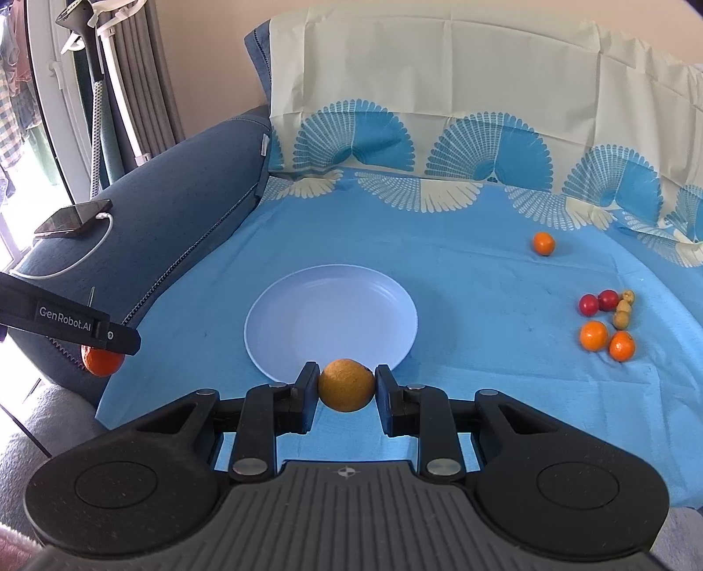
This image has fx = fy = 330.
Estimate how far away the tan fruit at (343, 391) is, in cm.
13.3
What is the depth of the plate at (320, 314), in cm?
37.4
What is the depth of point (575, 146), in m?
0.499
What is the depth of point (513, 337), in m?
0.350
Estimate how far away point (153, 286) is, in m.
0.416
